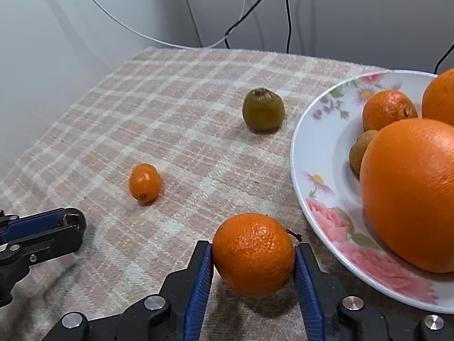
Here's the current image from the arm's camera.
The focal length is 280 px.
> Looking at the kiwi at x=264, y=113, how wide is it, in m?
I'd estimate 0.032 meters.
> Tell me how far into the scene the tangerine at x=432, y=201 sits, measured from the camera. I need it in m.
The depth is 0.087 meters.
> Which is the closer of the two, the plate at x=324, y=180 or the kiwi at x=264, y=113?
The plate is the nearer one.
